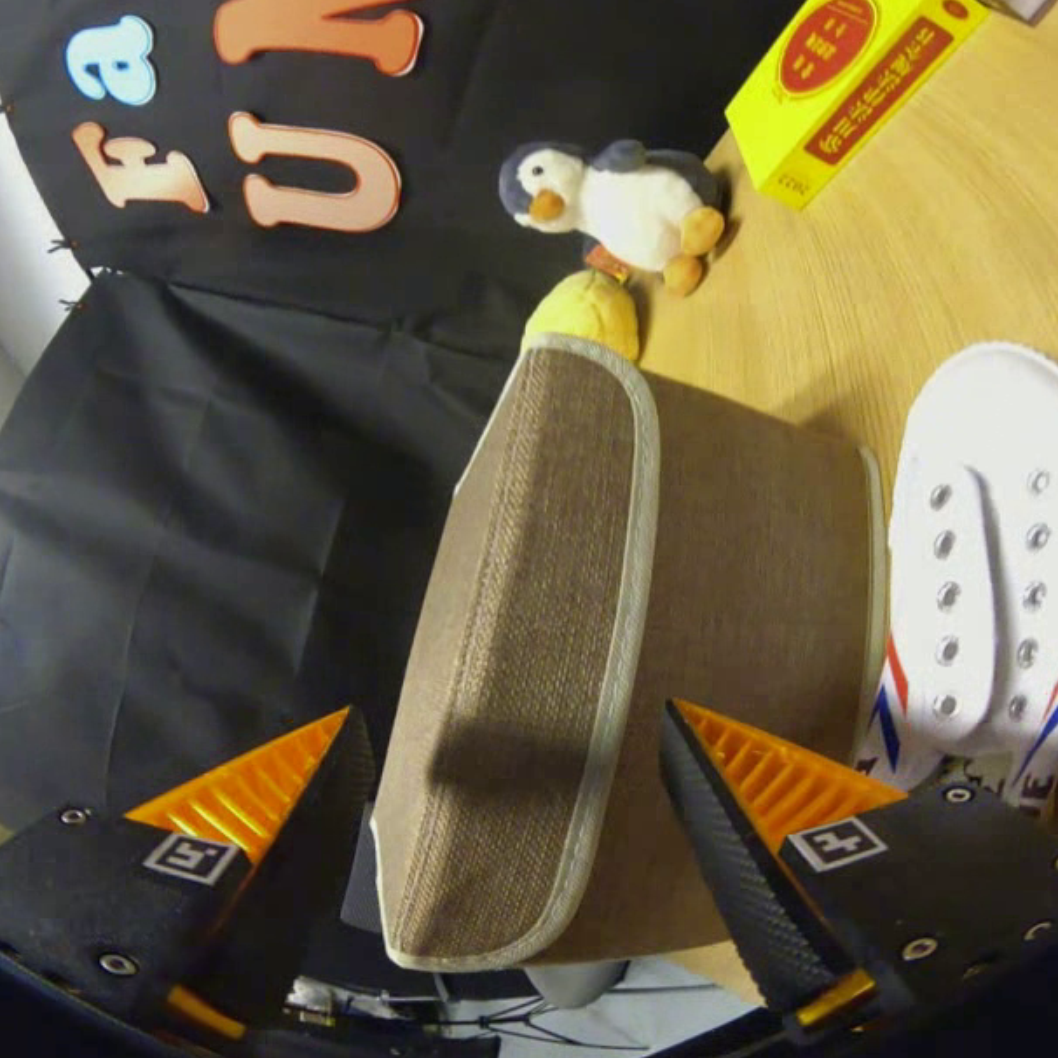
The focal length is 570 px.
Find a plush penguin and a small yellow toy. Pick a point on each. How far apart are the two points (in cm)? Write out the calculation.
Plush penguin: pixel (618, 205), depth: about 44.5 cm
Small yellow toy: pixel (583, 309), depth: about 55.8 cm
Gap in the image plane: about 8.1 cm
Depth gap = 55.8 - 44.5 = 11.3 cm
Straight-line distance = sqrt(gap in the image plane^2 + depth gap^2) = sqrt(8.1^2 + 11.3^2) = 13.9 cm
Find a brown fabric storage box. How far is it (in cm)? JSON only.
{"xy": [753, 564], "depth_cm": 17.9}
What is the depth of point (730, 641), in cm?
16.7
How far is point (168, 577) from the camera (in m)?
1.034
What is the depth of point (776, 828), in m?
0.077
